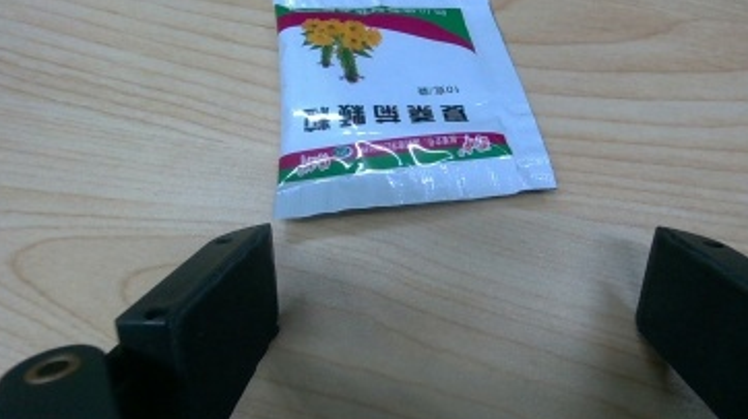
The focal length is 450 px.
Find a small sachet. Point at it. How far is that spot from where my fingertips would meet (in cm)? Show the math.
Where the fingertips would meet: at (448, 257), depth ≈ 11.2 cm
Small sachet: at (401, 100), depth ≈ 12.2 cm
Ahead = object depth - fingertip depth = 12.2 - 11.2 = 1.0 cm
Right of the fingertips ≈ -1.2 cm
Down from the fingertips ≈ -4.2 cm
Straight-line distance = √(ahead² + right² + down²) = √(1.0² + (-1.2)² + (-4.2)²) = 4.5 cm
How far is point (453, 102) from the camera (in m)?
0.124
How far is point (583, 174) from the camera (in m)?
0.119
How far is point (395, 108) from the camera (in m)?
0.120
